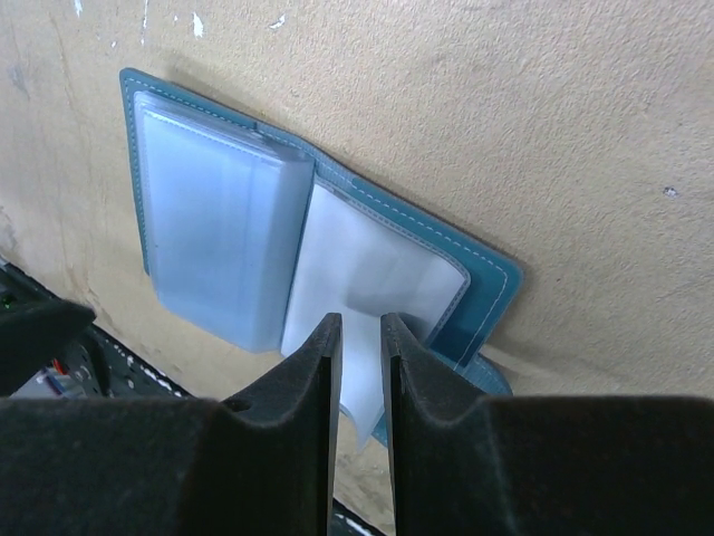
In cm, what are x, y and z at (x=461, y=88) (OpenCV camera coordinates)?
(2.5, -4.8, 11.3)

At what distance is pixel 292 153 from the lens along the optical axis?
0.143m

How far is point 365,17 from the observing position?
0.118 meters

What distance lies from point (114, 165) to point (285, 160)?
0.130m

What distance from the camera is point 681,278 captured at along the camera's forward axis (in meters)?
0.106

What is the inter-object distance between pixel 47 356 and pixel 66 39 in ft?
0.466

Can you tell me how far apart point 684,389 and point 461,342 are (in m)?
0.061

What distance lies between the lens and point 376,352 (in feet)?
0.541

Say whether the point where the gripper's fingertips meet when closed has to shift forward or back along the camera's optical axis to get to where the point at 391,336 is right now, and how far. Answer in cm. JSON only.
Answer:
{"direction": "back", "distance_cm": 3.1}

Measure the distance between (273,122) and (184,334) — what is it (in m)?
0.163

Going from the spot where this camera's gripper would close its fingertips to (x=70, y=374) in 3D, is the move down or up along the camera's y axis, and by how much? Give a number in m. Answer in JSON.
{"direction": "down", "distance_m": 0.075}

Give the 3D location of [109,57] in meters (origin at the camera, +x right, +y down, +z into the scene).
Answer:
(-0.107, -0.091, 0.182)

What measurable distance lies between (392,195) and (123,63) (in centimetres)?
13.4

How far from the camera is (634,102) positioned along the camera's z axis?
0.095 m

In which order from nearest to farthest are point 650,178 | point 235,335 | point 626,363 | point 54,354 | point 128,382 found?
point 650,178
point 626,363
point 54,354
point 235,335
point 128,382

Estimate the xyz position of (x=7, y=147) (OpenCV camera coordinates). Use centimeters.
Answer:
(-22.8, -8.0, 27.6)

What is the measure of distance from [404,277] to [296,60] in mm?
76

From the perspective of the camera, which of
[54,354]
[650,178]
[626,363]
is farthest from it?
[54,354]

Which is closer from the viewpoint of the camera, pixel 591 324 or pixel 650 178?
pixel 650 178

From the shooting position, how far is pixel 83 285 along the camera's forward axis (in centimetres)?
31.4

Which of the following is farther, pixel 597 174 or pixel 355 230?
pixel 355 230

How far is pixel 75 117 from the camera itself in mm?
218

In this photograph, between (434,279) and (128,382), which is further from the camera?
(128,382)

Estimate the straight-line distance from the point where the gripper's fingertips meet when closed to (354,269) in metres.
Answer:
0.018

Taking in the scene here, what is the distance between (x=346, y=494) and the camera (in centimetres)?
24.5

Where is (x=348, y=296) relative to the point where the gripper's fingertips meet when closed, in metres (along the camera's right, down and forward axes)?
(-0.005, -0.008, 0.009)

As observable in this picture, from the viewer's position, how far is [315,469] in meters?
0.075
